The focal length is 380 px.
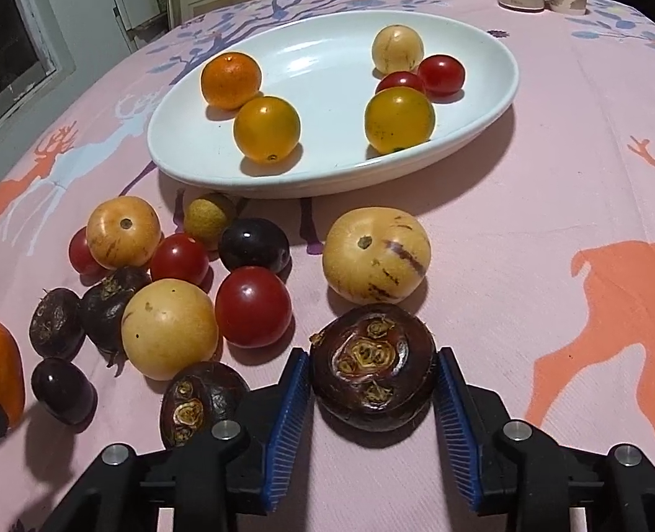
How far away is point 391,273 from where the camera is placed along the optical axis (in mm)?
131

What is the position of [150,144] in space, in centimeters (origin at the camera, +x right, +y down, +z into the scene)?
(-11.3, -7.5, 21.4)

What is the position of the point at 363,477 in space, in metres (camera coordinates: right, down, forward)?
(0.010, 0.070, 0.112)

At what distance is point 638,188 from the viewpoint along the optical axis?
6.20 inches

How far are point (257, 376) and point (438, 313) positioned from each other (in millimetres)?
76

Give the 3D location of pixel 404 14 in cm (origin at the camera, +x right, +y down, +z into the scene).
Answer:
(6.4, -22.9, 28.8)

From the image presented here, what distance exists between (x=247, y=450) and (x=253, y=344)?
0.07 metres

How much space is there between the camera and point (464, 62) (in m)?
0.25

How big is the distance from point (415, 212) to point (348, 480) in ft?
0.41

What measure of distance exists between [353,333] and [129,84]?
1.616ft

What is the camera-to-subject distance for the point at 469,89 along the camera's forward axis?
0.23 metres

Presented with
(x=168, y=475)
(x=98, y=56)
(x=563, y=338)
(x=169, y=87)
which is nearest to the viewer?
(x=168, y=475)

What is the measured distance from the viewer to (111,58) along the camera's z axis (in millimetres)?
1217

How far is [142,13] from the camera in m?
1.26

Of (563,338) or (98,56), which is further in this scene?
(98,56)

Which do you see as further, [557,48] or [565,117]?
[557,48]

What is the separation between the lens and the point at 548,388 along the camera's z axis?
0.373 feet

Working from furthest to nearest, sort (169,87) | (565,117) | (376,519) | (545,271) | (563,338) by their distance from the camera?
(169,87) > (565,117) > (545,271) > (563,338) > (376,519)

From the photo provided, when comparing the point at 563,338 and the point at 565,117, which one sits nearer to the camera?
the point at 563,338

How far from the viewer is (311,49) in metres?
0.31

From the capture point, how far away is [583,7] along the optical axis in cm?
34.4

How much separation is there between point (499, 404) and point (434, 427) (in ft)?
0.12

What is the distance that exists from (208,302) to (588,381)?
149 mm
